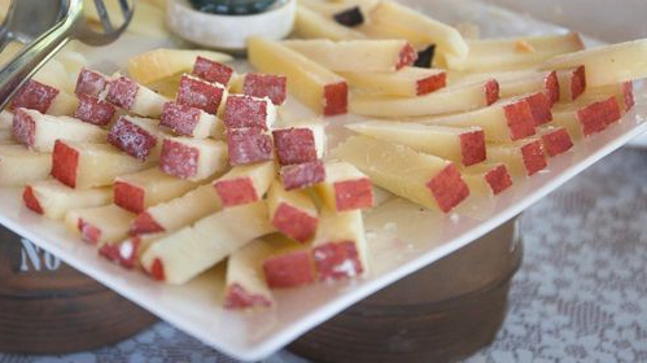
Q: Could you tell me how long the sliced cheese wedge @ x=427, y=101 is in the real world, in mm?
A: Somewhere around 83 mm.
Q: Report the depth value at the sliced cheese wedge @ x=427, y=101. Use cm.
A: About 96.4 cm from the camera.
